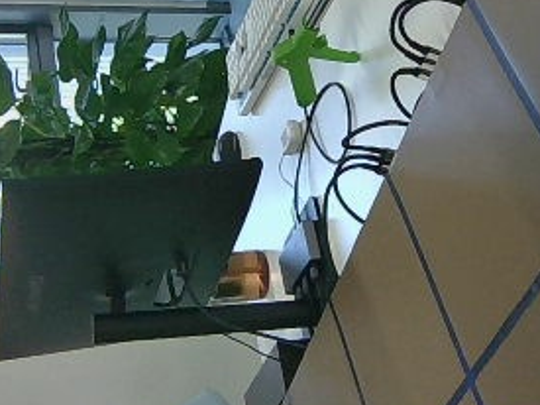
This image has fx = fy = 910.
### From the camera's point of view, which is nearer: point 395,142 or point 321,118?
point 395,142

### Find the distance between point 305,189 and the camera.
~139.0cm

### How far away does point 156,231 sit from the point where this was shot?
~121.6cm

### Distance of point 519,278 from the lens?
~73.6cm

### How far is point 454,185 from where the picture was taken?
~82.8cm

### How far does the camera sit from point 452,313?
~84.6cm

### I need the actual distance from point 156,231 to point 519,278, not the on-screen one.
~59.4cm

